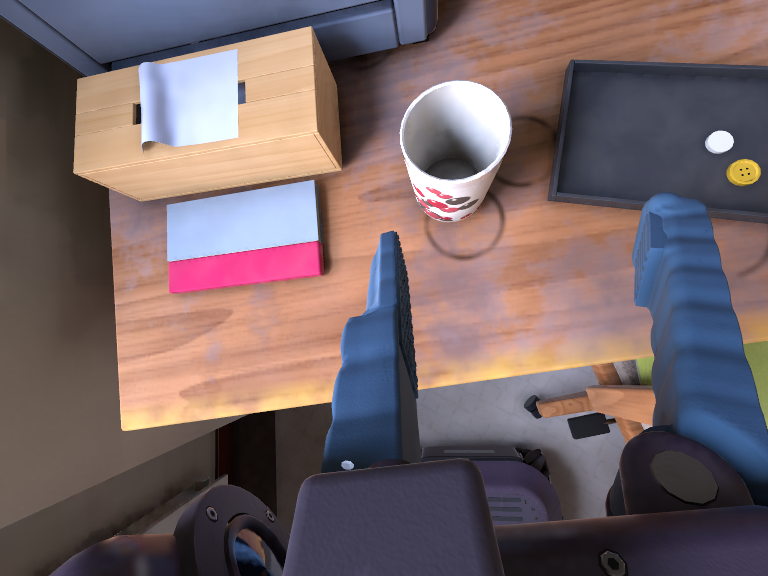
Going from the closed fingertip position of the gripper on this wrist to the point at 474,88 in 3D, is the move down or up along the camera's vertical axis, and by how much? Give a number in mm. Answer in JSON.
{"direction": "up", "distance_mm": 127}

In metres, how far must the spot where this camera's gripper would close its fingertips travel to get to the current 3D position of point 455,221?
0.158

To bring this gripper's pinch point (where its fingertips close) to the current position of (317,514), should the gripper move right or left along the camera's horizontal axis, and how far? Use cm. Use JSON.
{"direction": "left", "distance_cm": 2.3}

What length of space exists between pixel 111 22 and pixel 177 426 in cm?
73.8

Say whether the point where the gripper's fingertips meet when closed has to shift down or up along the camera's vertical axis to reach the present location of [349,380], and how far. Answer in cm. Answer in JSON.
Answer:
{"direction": "down", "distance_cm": 5.0}

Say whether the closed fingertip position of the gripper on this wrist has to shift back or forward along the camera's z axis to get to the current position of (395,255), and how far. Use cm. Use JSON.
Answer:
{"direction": "back", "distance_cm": 3.1}

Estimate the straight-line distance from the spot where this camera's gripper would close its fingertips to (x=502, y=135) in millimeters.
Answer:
132

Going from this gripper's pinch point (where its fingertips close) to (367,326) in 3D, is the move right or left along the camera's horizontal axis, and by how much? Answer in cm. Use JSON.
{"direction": "left", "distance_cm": 1.8}

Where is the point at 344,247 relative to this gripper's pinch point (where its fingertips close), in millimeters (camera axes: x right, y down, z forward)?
(-55, -24, 158)

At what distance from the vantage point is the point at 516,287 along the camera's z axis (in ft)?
1.073

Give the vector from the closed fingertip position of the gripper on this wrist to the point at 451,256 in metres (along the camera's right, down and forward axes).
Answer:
(0.057, -0.012, 0.138)

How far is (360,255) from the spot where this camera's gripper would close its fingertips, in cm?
15.9

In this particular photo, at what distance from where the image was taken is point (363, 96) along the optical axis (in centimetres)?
37.7

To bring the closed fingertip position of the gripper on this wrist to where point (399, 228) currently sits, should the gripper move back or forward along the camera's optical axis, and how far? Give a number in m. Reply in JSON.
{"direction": "forward", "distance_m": 0.151}

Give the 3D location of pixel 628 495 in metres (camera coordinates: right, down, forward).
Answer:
(0.053, 0.045, 0.073)

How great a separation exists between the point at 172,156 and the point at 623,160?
0.430 meters

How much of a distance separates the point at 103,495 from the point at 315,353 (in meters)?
0.768

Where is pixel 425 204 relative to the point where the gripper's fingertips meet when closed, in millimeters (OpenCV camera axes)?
(27, -58, 109)

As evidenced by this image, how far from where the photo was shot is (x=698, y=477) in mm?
72

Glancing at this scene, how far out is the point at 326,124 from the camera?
32.4cm
